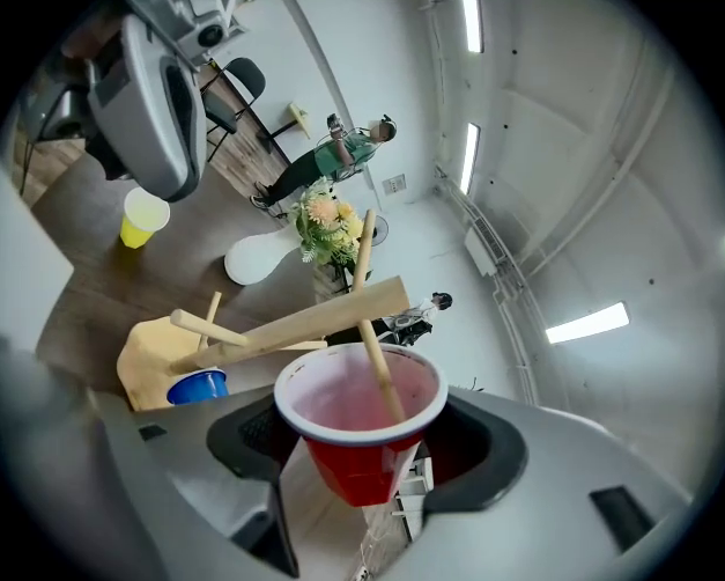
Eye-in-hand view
Prompt: Depth comparison between the point at (510, 375) and the red cup located at (354, 409): which is farther?
Response: The point at (510, 375).

Prompt: Depth comparison between the point at (339, 404) and the point at (488, 225): which is farther?
Response: The point at (488, 225).

Prompt: Depth comparison between the point at (508, 335) and the point at (353, 448): which is farther?
Response: The point at (508, 335).

Prompt: Depth comparison between the point at (450, 376) and the point at (341, 362): which is farther?
Response: The point at (450, 376).

Prompt: Tell me the distance between the point at (353, 448) and the red cup located at (354, 409). Answer in m.
Response: 0.03 m.

Prompt: Work out how far the point at (508, 335) is from the point at (341, 362). Answer in m.
Response: 3.74 m.

Prompt: how far between the point at (510, 375) and the point at (339, 404)
Answer in m.
Response: 3.71 m.

Prompt: Find the distance between the point at (450, 376) and the point at (488, 225). Answer in m.
Response: 2.62 m.

